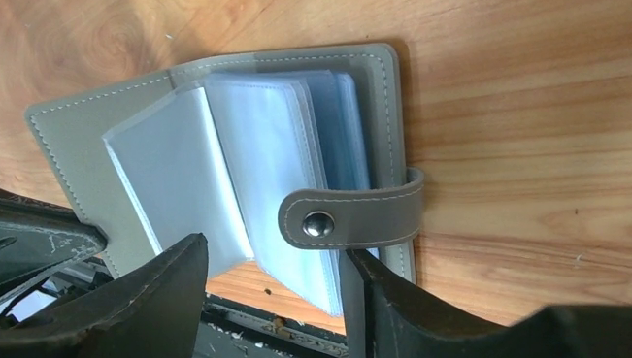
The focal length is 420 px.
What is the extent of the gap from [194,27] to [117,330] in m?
0.138

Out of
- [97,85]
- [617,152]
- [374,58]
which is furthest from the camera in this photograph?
[97,85]

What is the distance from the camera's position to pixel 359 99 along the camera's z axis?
0.442 feet

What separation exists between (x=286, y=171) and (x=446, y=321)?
7.9cm

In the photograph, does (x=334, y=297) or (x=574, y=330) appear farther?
(x=334, y=297)

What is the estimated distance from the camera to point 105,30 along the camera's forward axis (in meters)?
0.210

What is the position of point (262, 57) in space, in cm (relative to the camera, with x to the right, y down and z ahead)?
(-2.0, -4.5, 15.7)

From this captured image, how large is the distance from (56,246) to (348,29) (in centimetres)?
15.6

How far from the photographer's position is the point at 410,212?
0.125 metres

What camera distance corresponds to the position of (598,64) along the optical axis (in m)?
0.102

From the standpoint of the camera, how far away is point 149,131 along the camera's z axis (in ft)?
0.513

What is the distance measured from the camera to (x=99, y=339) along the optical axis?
6.2 centimetres

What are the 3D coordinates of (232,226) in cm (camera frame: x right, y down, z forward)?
(-3.8, 2.2, 18.8)

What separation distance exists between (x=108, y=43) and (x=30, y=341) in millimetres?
205

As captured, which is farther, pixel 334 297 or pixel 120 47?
pixel 120 47

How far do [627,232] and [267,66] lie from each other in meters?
0.122

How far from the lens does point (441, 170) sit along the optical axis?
138 mm

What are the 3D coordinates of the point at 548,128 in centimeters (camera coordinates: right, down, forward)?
(6.1, -1.3, 11.4)

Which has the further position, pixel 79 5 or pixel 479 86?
pixel 79 5

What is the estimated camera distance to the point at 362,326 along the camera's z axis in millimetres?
95

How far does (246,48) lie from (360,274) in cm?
10.2

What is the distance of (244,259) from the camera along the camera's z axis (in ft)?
0.651

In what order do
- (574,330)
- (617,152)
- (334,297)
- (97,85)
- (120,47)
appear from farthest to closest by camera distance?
1. (97,85)
2. (120,47)
3. (334,297)
4. (617,152)
5. (574,330)
